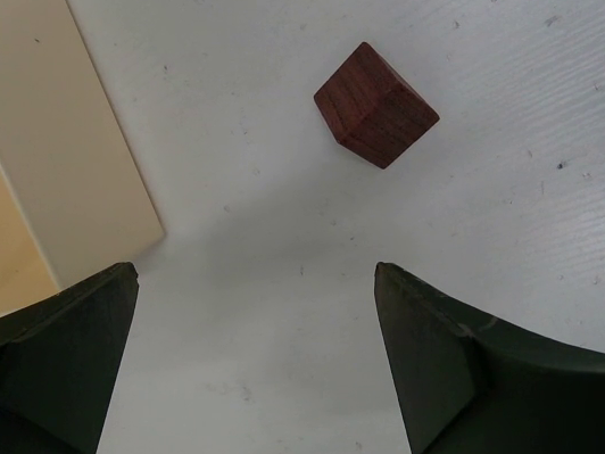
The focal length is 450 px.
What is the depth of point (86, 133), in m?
0.19
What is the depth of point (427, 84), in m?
0.16
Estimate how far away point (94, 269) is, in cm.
17.8
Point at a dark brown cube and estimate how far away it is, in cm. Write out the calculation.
Pixel: (375, 115)
Edges: (334, 74), (406, 147)
Span in pixels = √((406 − 334)² + (147 − 74)²) = 103 px
Physical span ≈ 3.9 cm
Depth = focal length × physical span ÷ span in pixels = 450 × 3.9 ÷ 103 = 17.0 cm
